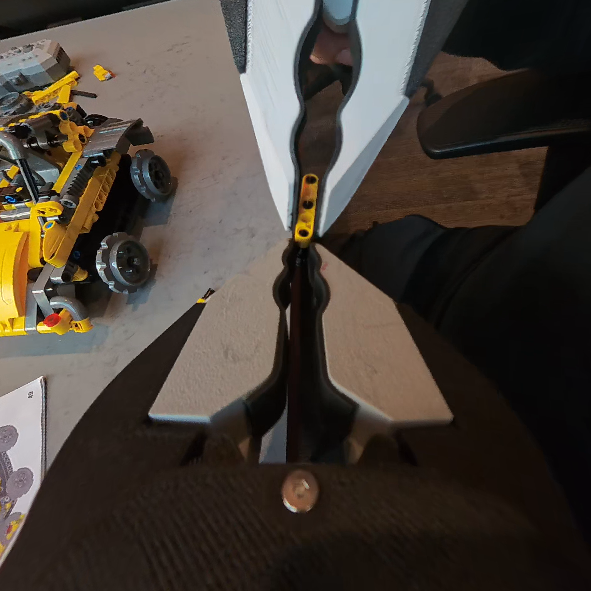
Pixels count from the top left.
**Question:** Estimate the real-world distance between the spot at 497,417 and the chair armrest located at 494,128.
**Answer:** 0.301 m.

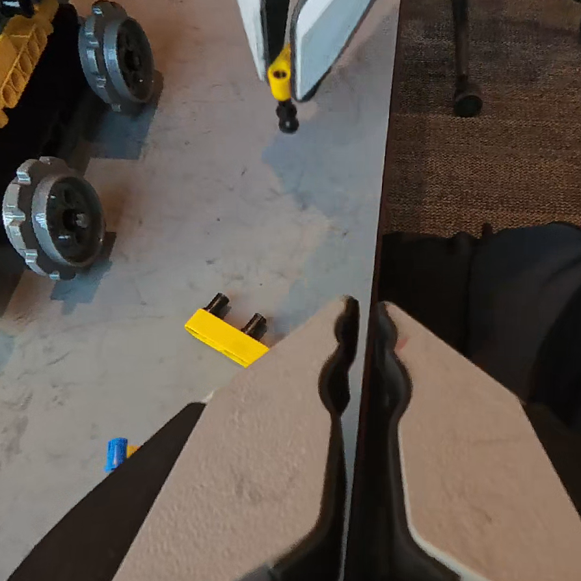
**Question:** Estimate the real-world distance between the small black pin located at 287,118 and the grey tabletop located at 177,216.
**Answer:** 0.057 m.

